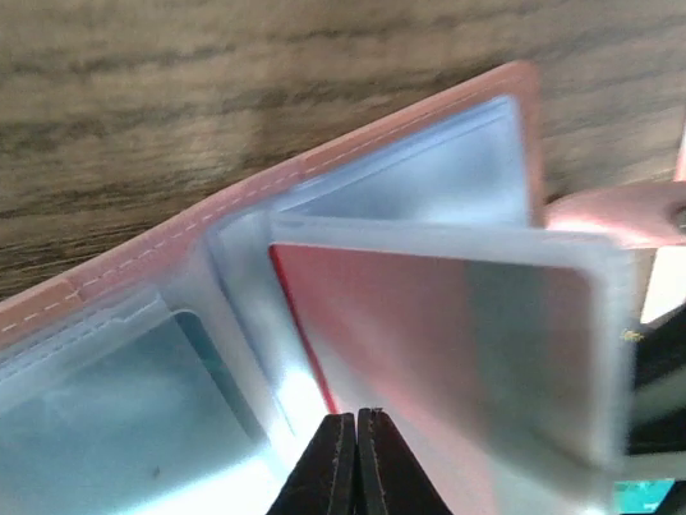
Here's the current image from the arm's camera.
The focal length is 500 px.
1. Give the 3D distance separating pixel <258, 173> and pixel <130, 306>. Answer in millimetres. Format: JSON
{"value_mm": 31}
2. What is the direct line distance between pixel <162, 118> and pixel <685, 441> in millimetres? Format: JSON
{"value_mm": 111}
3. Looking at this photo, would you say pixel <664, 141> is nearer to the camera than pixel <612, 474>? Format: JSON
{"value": false}
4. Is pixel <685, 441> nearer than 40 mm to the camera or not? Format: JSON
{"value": false}
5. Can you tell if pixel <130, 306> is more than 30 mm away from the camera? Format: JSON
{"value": true}
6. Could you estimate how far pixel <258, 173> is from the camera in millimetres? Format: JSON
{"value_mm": 91}
